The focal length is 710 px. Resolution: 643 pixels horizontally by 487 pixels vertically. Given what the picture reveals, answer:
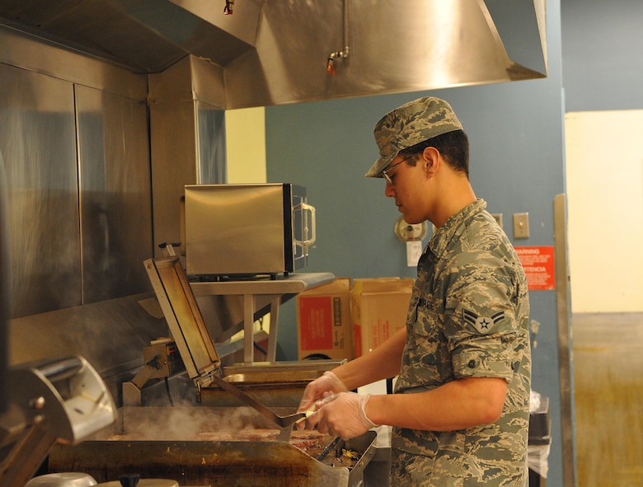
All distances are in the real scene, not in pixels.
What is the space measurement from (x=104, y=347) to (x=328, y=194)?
1970 millimetres

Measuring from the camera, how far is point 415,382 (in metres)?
1.72

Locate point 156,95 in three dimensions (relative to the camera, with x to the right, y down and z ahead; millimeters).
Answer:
(-658, -588, 2844)

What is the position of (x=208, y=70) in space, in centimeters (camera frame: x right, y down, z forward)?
(-47, -72, 298)

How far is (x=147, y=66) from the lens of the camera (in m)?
2.79

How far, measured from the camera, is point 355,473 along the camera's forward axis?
1.88 metres

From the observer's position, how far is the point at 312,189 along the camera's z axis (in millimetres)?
4035

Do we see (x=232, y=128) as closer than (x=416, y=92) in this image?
No

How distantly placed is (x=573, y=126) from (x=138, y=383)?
10.7 ft

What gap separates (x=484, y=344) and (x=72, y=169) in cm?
153

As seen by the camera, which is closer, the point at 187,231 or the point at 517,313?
the point at 517,313

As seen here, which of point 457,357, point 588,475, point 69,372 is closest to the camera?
point 69,372

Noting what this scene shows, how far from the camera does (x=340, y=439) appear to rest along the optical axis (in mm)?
2100

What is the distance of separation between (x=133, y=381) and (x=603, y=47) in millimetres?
3611

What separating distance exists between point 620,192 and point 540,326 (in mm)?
1181

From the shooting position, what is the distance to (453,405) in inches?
60.5

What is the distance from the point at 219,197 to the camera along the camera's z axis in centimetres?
250

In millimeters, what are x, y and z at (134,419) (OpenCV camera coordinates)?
(-585, 552, 2236)

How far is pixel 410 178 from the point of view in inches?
70.1

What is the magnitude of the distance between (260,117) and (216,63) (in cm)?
109

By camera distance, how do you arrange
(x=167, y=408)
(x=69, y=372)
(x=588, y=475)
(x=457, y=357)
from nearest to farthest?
(x=69, y=372) → (x=457, y=357) → (x=167, y=408) → (x=588, y=475)

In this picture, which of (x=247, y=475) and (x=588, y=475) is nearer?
(x=247, y=475)

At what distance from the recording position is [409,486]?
5.59ft
